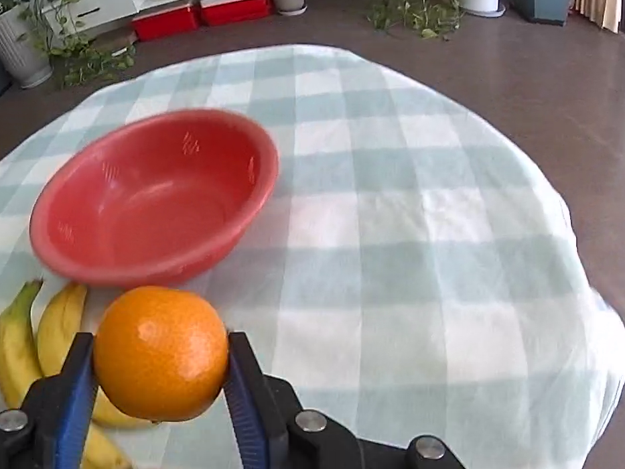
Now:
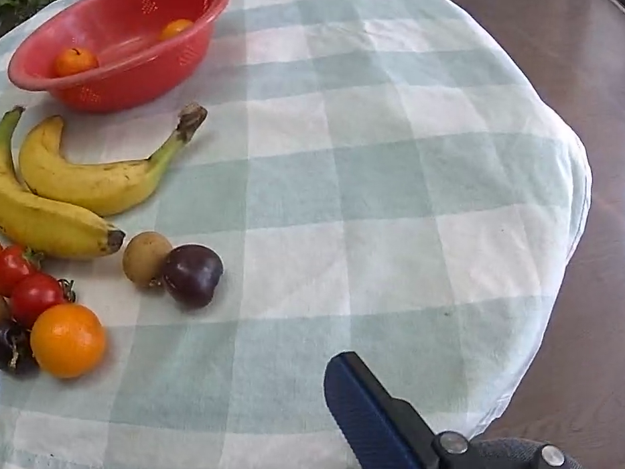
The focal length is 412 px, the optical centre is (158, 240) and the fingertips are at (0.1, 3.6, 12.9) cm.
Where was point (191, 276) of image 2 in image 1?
out of view
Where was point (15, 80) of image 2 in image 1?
[37, 249]
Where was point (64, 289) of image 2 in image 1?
out of view
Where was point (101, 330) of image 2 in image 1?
out of view
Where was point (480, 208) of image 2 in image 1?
out of view
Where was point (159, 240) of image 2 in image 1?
out of view
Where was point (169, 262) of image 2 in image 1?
out of view
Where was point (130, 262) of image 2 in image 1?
out of view
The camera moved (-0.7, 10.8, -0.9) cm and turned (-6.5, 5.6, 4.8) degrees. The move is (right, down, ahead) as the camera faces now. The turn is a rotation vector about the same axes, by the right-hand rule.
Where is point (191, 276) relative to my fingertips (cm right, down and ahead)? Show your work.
Match in image 1: out of view, so can't triangulate
Estimated depth ≈ 19.1 cm
Right of the camera = (x - centre x) × depth / focal length = (191 - 158) × 19.1 / 412 = 1.5 cm
Down from the camera = (y - centre y) × depth / focal length = (276 - 240) × 19.1 / 412 = 1.7 cm
Offset = (right, down, depth) - fingertips = (1.5, 1.7, 19.1) - (0.1, 3.6, 12.9) = (1.4, -1.9, 6.2) cm
Would closing now pinch that exact spot? no
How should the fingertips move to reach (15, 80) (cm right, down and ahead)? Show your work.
Match in image 1: (37, 249)
Lens distortion: too large to triangulate
Estimated depth ≈ 29.1 cm
Right of the camera ≈ -11.2 cm
Down from the camera ≈ -12.5 cm
Offset = (right, down, depth) - fingertips = (-11.2, -12.5, 29.1) - (0.1, 3.6, 12.9) = (-11.3, -16.1, 16.2) cm
Would closing now pinch that exact spot? no
